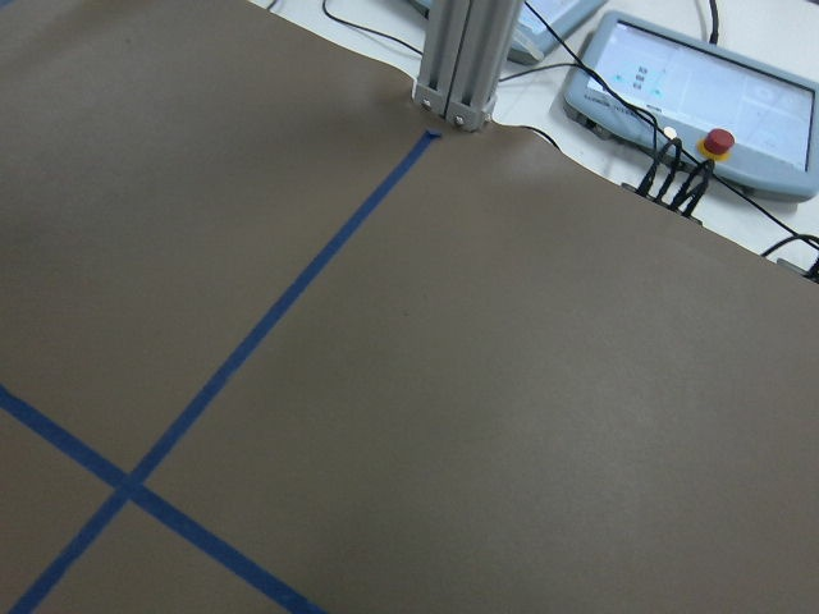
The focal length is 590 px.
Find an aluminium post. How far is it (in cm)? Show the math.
Position in the image: (465, 63)
Opposite edges: (424, 44), (504, 68)
Span in the image = √((504 − 424)² + (68 − 44)²) = 84 px
True span ≈ 6.6 cm
Depth = focal length × true span ÷ span in the image = 590 × 6.6 ÷ 84 = 46.4 cm
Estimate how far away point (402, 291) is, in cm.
42.4
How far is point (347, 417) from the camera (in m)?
0.37
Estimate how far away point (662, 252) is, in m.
0.47
